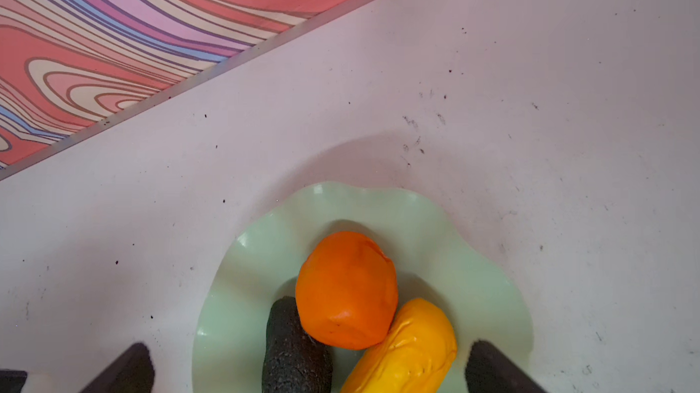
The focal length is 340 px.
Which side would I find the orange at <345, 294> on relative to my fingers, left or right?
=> right
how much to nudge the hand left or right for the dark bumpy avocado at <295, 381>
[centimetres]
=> left: 0.5 centimetres
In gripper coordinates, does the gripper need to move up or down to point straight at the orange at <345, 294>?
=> down
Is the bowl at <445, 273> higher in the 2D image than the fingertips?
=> yes
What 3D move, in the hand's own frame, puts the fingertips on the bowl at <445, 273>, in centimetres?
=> right: 9.9 centimetres / down: 7.7 centimetres / forward: 11.4 centimetres
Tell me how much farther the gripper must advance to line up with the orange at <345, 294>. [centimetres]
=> about 9.8 centimetres
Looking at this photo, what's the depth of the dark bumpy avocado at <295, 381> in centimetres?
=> about 23.4 centimetres
